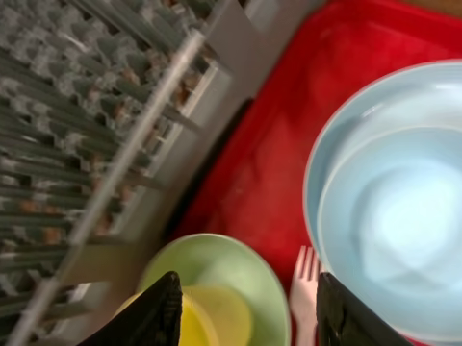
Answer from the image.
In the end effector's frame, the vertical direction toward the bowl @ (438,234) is down.
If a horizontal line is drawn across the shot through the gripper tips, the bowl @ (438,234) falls above it.
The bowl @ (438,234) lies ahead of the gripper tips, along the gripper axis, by 10.4 cm.
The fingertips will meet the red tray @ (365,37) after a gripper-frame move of 9.5 cm to the right, 6.6 cm up and 20.8 cm forward.
